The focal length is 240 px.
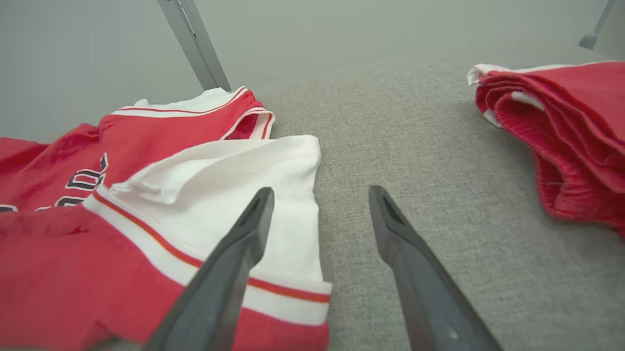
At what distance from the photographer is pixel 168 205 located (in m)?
0.142

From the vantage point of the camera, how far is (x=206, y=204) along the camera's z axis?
14.8 centimetres

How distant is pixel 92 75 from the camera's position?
1.975ft

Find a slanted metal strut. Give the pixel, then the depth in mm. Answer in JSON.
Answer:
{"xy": [195, 44], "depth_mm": 568}

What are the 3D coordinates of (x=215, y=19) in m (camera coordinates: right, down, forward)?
(-0.217, -0.351, 0.532)

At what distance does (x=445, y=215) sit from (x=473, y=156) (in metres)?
0.056

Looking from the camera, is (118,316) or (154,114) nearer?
(118,316)

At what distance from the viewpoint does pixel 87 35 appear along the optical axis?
0.535 m

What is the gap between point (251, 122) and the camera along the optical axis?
22.7 centimetres

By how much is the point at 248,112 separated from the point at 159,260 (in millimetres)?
143

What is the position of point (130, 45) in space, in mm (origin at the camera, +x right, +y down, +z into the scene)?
(-435, -311, 558)

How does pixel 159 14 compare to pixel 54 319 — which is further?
pixel 159 14

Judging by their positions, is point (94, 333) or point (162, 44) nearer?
point (94, 333)

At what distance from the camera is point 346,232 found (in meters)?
0.139

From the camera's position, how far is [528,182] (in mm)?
142

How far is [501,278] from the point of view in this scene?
111 mm

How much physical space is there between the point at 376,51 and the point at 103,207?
62.8cm

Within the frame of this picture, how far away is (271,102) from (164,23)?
1.537 feet
